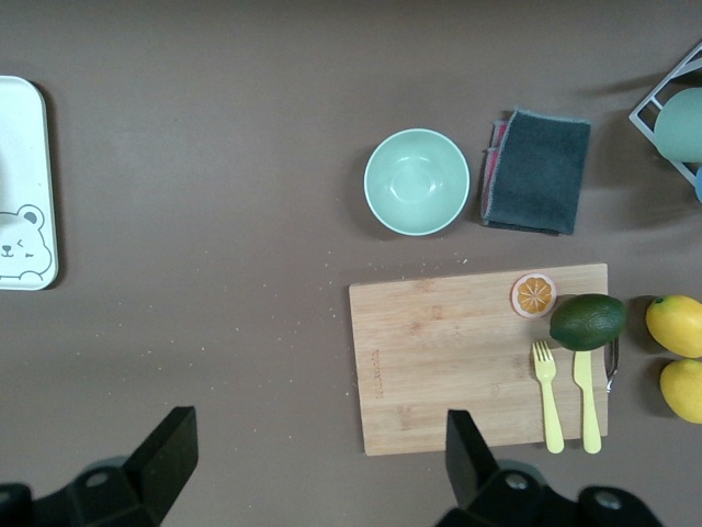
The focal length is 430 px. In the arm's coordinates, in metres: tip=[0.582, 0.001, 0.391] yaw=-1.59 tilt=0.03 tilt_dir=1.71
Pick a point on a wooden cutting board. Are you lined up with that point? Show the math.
Wooden cutting board: at (442, 345)
Where the gripper would land: (351, 275)
Gap right in the image ≈ 0.117 m
Gap up in the image ≈ -0.092 m
Image right, in the arm's axes = (cos(yaw), sin(yaw)) = (cos(-1.59), sin(-1.59)) = (-0.019, -1.000)
Image up, in the arm's axes = (-sin(yaw), cos(yaw)) = (1.000, -0.019)
Move = gap right × image right + gap up × image up = 0.117 × (-0.019, -1.000) + (-0.092) × (1.000, -0.019) = (-0.094, -0.115) m
New position = tip + move = (0.582, 0.001) + (-0.094, -0.115) = (0.488, -0.114) m
Length of the move = √((-0.094)² + (-0.115)²) = 0.149 m
Lined up (within 0.02 m)? 0.149 ≥ 0.02, so no
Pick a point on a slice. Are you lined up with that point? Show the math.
Slice: at (534, 290)
Where the gripper would land: (351, 275)
Gap right in the image ≈ 0.231 m
Gap up in the image ≈ -0.020 m
Image right, in the arm's axes = (cos(yaw), sin(yaw)) = (cos(-1.59), sin(-1.59)) = (-0.019, -1.000)
Image up, in the arm's axes = (-sin(yaw), cos(yaw)) = (1.000, -0.019)
Move = gap right × image right + gap up × image up = 0.231 × (-0.019, -1.000) + (-0.020) × (1.000, -0.019) = (-0.024, -0.231) m
New position = tip + move = (0.582, 0.001) + (-0.024, -0.231) = (0.558, -0.230) m
Length of the move = √((-0.024)² + (-0.231)²) = 0.232 m
Lined up (within 0.02 m)? 0.232 ≥ 0.02, so no
